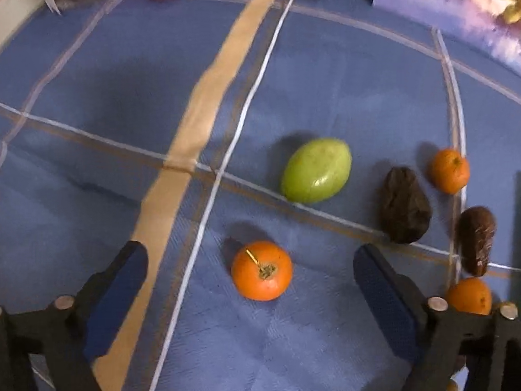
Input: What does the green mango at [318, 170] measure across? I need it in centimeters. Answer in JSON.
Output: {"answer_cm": 3.9}
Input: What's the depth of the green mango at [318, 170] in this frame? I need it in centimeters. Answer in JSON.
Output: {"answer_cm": 16.9}
